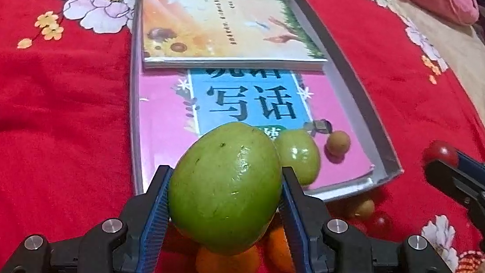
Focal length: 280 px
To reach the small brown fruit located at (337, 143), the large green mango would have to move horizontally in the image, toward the right.
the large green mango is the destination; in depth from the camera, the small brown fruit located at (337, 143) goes closer
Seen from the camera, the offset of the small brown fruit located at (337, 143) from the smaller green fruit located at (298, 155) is 4.7 cm to the right, 0.1 cm up and 4.1 cm forward.
